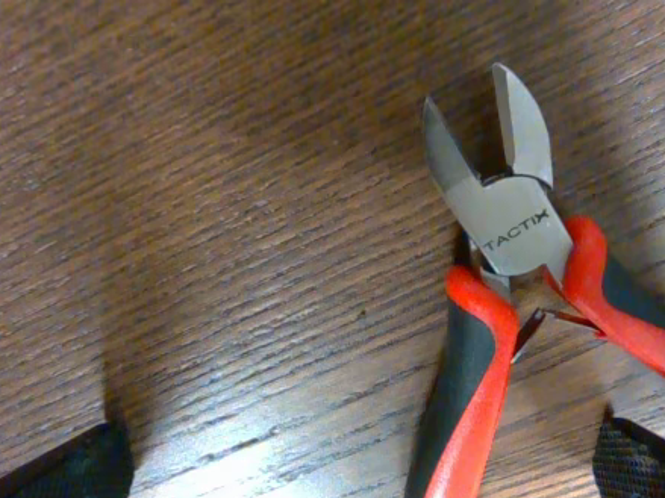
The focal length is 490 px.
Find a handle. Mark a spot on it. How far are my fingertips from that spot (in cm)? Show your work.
Where the fingertips would meet: at (362, 447), depth: about 9.5 cm
Handle: at (461, 418), depth: about 8.2 cm
Forward = object depth - fingertip depth = 8.2 - 9.5 = -1.3 cm
Right of the fingertips: about 1.7 cm
Down from the fingertips: about -0.9 cm
Distance = sqrt(forward^2 + right^2 + down^2) = sqrt((-1.3)^2 + 1.7^2 + (-0.9)^2) = 2.3 cm
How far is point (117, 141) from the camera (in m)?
0.08
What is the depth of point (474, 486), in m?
0.09
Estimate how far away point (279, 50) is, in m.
0.07
